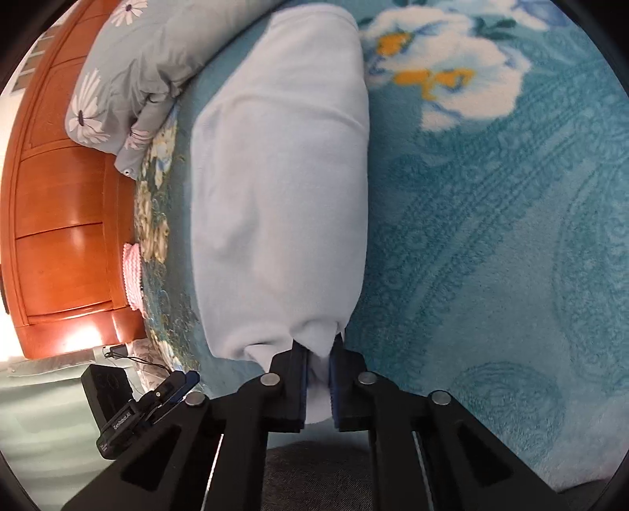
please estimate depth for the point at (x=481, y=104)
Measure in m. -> I'd estimate 0.076 m.
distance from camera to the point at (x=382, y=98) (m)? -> Somewhere near 0.112 m.
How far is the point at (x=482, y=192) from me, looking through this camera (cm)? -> Around 9.2 cm.
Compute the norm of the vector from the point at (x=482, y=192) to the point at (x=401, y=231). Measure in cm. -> Somewhere around 5.0 cm.
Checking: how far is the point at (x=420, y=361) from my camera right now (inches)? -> It's 5.0 in away.
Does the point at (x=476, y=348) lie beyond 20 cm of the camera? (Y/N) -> N.
